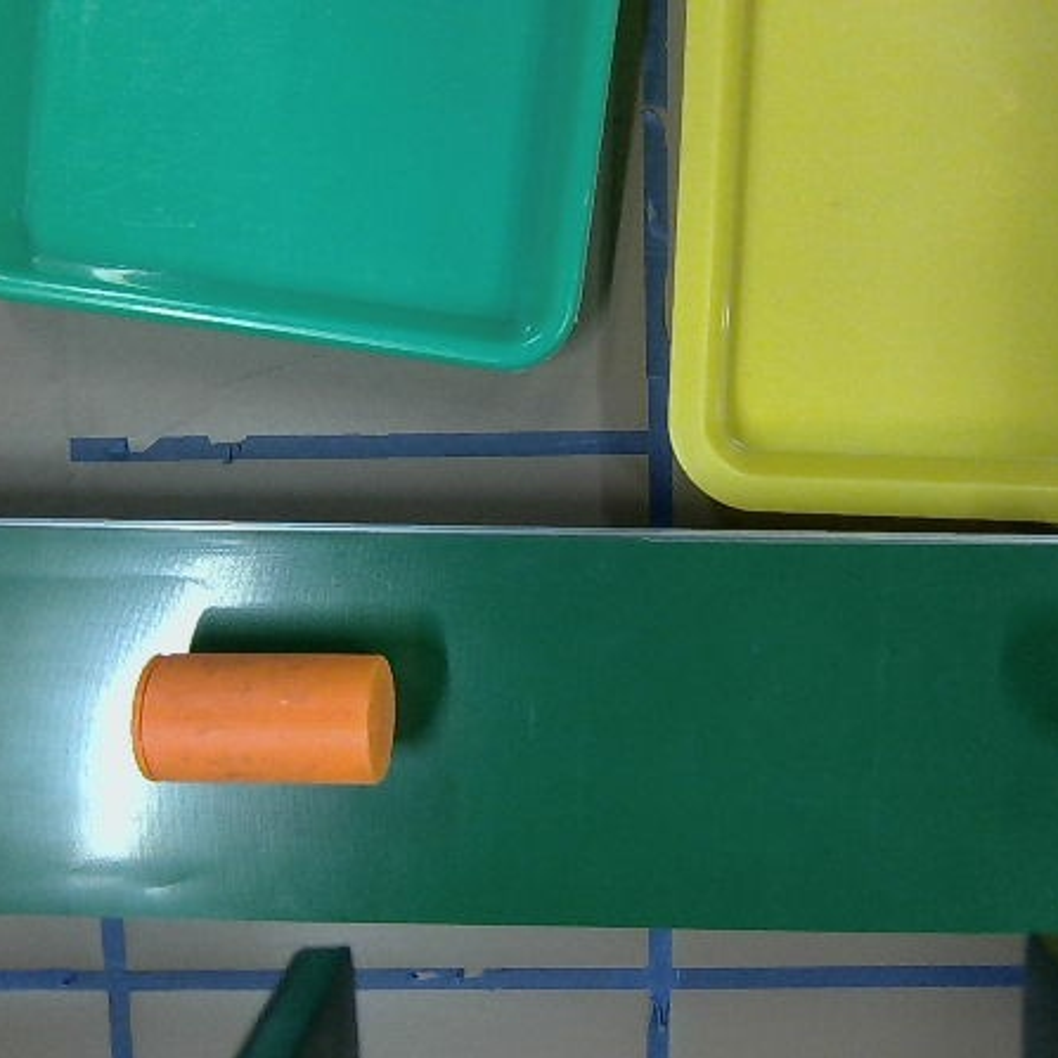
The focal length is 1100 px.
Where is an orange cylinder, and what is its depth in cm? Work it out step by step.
Position in the image: (304, 720)
Edges: (133, 715), (393, 720)
Apparent size = √((393 − 133)² + (720 − 715)²) = 260 px
True size ≈ 8.7 cm
Depth = focal length × true size / apparent size = 1100 × 8.7 / 260 = 36.8 cm
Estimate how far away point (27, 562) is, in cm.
40.0
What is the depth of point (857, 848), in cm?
40.7
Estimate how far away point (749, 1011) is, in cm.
49.0
